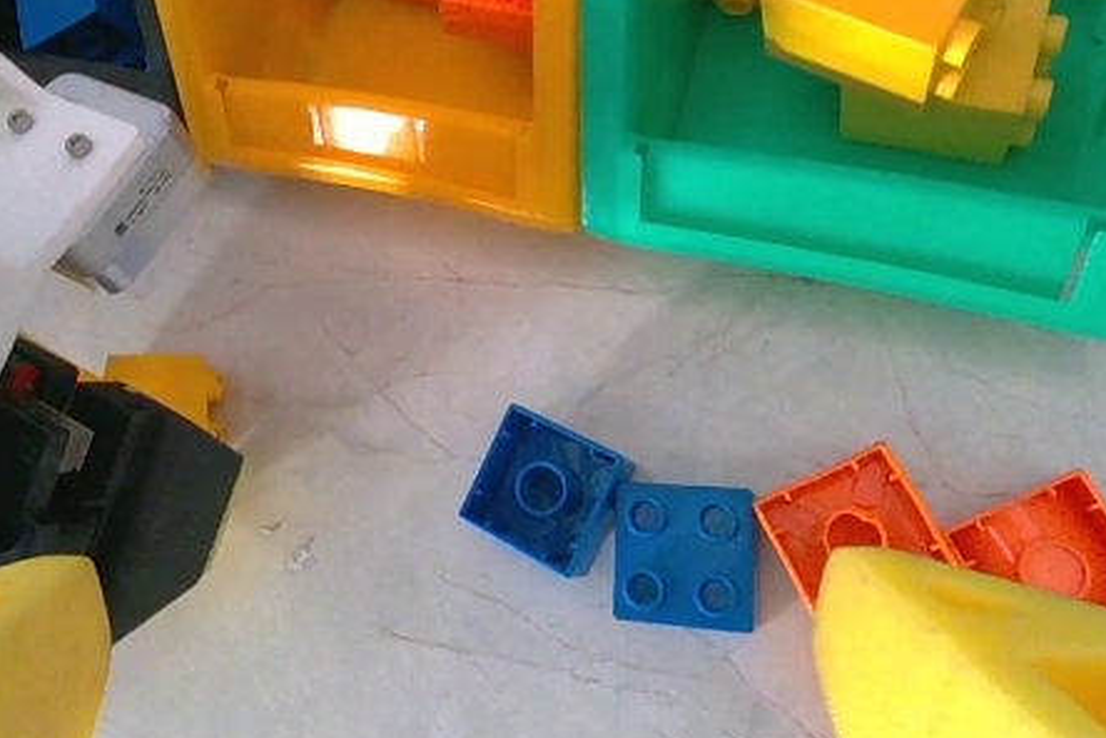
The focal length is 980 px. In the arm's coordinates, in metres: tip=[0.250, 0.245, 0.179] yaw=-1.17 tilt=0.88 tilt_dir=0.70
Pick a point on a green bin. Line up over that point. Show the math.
Green bin: at (853, 220)
Where the gripper would land: (675, 609)
Gap right in the picture ≈ 0.049 m
Gap up in the picture ≈ 0.078 m
Picture right, in the arm's axes = (cos(yaw), sin(yaw)) = (cos(-1.17), sin(-1.17)) = (0.390, -0.921)
Picture up, in the arm's axes = (-sin(yaw), cos(yaw)) = (0.921, 0.390)
Move = gap right × picture right + gap up × picture up = 0.049 × (0.390, -0.921) + 0.078 × (0.921, 0.390) = (0.091, -0.015) m
Target = tip + move = (0.250, 0.245) + (0.091, -0.015) = (0.341, 0.230) m
Distance to move = √(0.091² + (-0.015)²) = 0.092 m
Lined up before moving (within 0.02 m)? 0.092 ≥ 0.02, so no
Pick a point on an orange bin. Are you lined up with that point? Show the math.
Orange bin: at (382, 120)
Where the gripper would land: (675, 609)
Gap right in the picture ≈ -0.060 m
Gap up in the picture ≈ 0.120 m
Picture right, in the arm's axes = (cos(yaw), sin(yaw)) = (cos(-1.17), sin(-1.17)) = (0.390, -0.921)
Picture up, in the arm's axes = (-sin(yaw), cos(yaw)) = (0.921, 0.390)
Move = gap right × picture right + gap up × picture up = -0.060 × (0.390, -0.921) + 0.120 × (0.921, 0.390) = (0.087, 0.102) m
Target = tip + move = (0.250, 0.245) + (0.087, 0.102) = (0.337, 0.347) m
Distance to move = √(0.087² + 0.102²) = 0.134 m
Lined up (within 0.02 m)? 0.134 ≥ 0.02, so no
